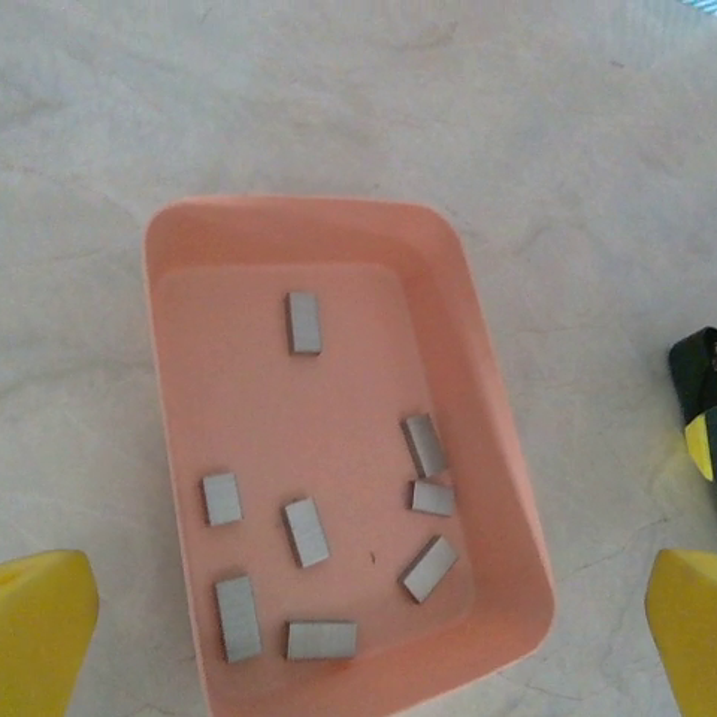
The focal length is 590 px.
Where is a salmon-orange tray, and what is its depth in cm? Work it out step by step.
Pixel: (495, 389)
Endpoints: (170, 474), (515, 426)
Size in the image = √((515 − 170)² + (474 − 426)²) = 348 px
Real size ≈ 13.6 cm
Distance = focal length × real size ÷ size in the image = 590 × 13.6 ÷ 348 = 23.1 cm
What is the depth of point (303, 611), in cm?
22.2
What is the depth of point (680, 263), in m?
0.386
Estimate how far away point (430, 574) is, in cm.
24.4
